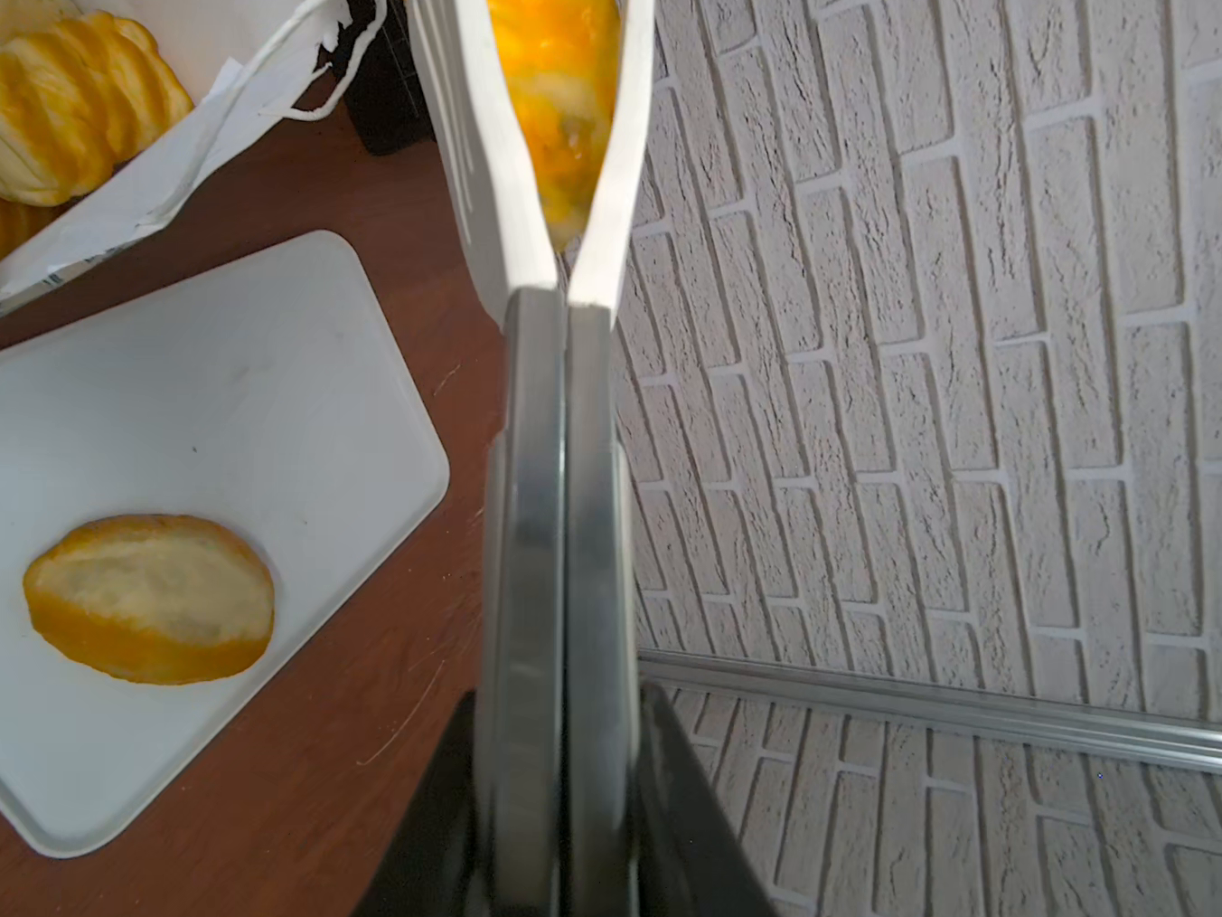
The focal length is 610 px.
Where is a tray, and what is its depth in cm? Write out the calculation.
Position in the image: (152, 373)
Edge pixels: (17, 345), (288, 660)
Size in pixels = √((288 − 17)² + (660 − 345)²) = 416 px
True size ≈ 27.2 cm
Depth = focal length × true size / size in pixels = 610 × 27.2 / 416 = 39.9 cm
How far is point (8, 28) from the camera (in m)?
0.288
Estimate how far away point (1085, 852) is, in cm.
57.2
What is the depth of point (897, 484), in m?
0.660
